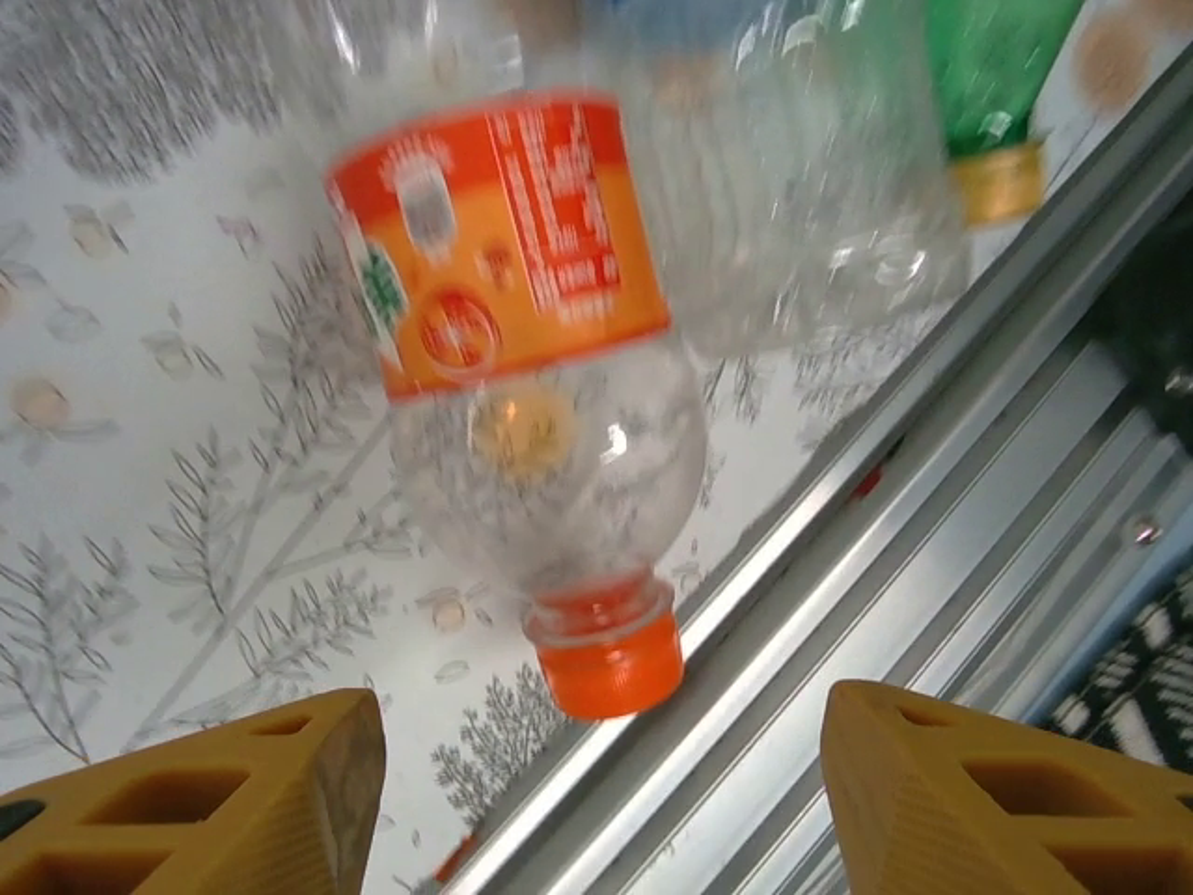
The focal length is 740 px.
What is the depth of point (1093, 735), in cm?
23.0
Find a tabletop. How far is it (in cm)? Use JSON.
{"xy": [168, 467], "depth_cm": 15.7}
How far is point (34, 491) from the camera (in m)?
0.15
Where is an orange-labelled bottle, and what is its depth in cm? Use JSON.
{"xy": [513, 336], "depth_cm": 11.7}
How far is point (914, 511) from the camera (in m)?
0.21
